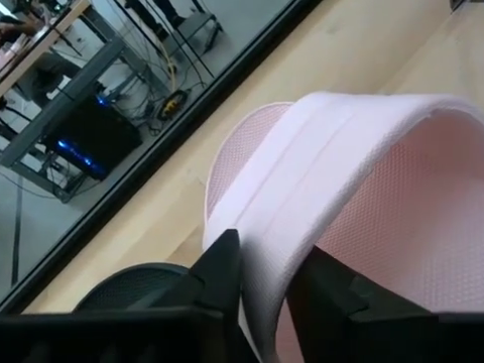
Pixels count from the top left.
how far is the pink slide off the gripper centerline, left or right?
7.6 centimeters right
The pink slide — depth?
12.1 centimeters
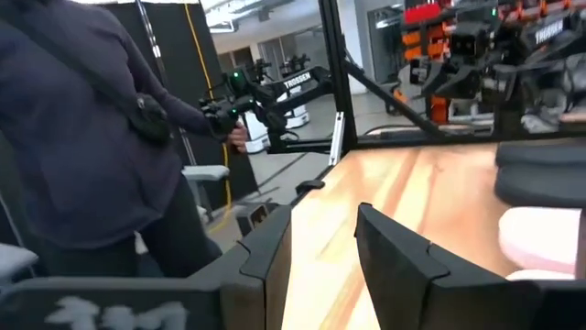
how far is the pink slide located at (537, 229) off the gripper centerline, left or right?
20.0 centimeters right
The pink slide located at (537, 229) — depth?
25.3 centimeters
